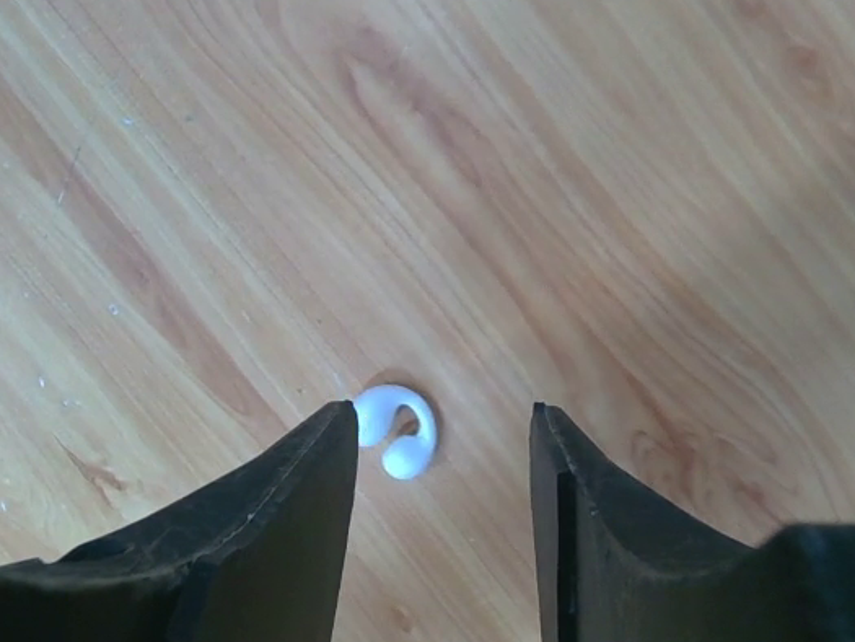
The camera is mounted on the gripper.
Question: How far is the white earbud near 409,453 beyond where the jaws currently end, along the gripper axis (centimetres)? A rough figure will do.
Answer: 2

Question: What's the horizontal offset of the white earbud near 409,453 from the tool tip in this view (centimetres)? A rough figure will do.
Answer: 1 to the left

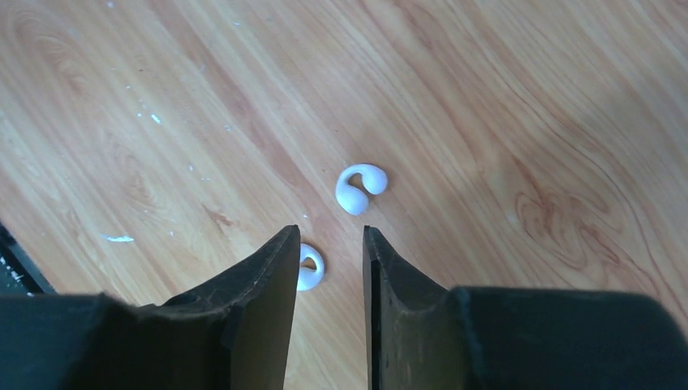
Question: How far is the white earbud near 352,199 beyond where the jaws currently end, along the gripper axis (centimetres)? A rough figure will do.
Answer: 3

